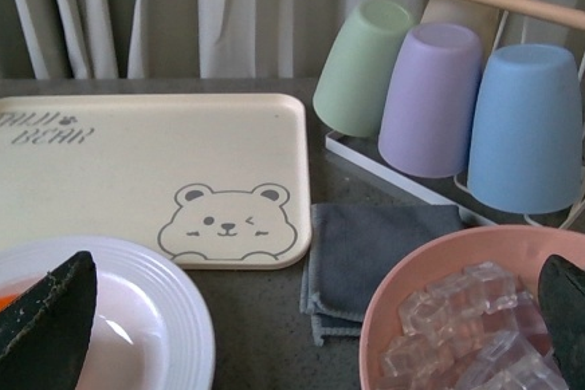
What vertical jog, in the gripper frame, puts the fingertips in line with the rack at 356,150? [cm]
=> Down: 19.9 centimeters
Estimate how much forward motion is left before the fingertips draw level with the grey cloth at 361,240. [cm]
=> ~25.4 centimeters
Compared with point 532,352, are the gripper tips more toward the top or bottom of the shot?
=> Top
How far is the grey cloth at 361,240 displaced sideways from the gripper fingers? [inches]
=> Right: 2.4 inches
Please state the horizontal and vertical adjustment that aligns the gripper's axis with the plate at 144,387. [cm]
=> Left: 8.8 centimeters and down: 22.0 centimeters
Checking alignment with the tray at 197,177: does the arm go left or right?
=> Left
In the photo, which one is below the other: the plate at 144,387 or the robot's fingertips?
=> The plate at 144,387
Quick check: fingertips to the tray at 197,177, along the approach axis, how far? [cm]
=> ~35.8 centimeters
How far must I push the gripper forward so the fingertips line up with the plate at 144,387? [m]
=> ~0.132 meters
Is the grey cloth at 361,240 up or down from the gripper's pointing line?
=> Down
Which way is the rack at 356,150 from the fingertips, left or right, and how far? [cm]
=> Right: 7.3 centimeters
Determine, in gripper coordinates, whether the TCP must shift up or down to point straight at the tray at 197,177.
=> Down
